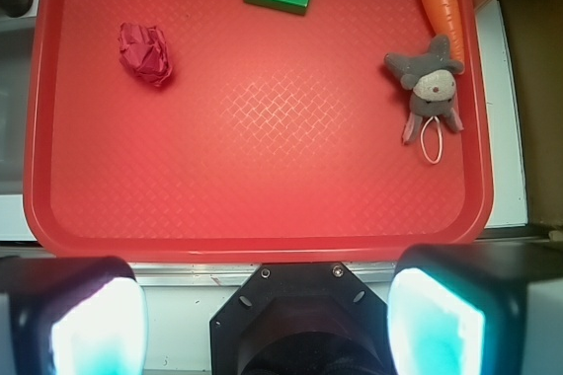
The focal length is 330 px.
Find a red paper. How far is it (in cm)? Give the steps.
Pixel: (145, 54)
Opposite edges: (145, 26), (145, 82)
Span in the image = 82 - 26 = 56 px
True span: about 5.1 cm
Depth = focal length * true span / span in the image = 330 * 5.1 / 56 = 30.1 cm
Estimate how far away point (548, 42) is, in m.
0.264
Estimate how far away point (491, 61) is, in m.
0.317
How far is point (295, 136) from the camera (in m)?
0.305
